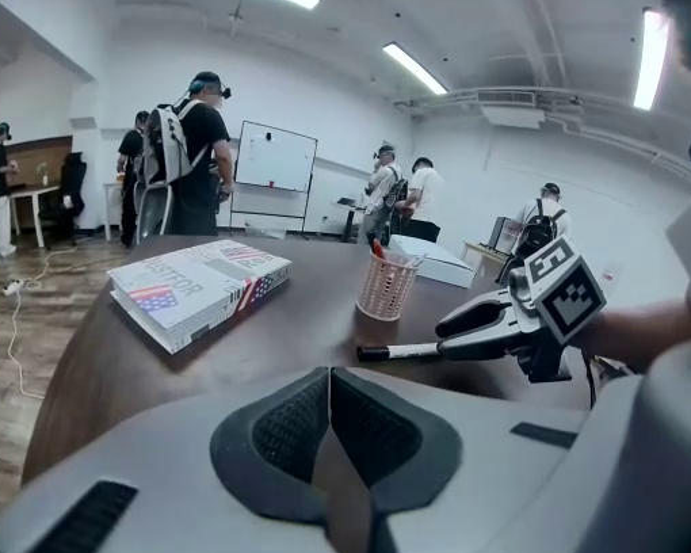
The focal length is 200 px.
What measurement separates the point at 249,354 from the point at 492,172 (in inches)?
168.85

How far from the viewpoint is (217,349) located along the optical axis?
19.2cm

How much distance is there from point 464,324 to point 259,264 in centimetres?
33.0

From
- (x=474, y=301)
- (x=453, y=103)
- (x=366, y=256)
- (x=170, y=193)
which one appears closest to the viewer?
(x=474, y=301)

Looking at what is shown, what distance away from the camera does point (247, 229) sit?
285.1 centimetres

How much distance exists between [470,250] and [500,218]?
0.996m

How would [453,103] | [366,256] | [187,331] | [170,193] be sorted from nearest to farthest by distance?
1. [187,331]
2. [366,256]
3. [170,193]
4. [453,103]

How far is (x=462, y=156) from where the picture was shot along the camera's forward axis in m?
3.303

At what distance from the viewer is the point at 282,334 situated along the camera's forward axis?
248 mm

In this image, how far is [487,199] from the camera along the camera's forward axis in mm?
3099

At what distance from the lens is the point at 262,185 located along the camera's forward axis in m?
2.781

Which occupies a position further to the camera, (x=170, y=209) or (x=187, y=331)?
(x=170, y=209)

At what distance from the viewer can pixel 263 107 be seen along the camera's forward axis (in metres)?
2.321

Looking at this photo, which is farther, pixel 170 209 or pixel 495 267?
pixel 495 267

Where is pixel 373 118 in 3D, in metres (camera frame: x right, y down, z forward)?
(0.584, -3.025, 3.331)

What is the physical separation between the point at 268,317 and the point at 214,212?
1.311 m

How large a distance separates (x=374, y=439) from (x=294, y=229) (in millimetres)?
3621

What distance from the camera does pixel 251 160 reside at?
254.0 cm

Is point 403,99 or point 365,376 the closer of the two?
point 365,376

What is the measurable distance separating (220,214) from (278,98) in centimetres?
200.5

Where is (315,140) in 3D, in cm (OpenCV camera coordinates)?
(-46.6, -221.8, 291.5)

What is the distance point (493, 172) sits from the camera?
9.652 ft

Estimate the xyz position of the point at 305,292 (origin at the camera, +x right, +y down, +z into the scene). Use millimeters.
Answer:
(-71, 28, 362)
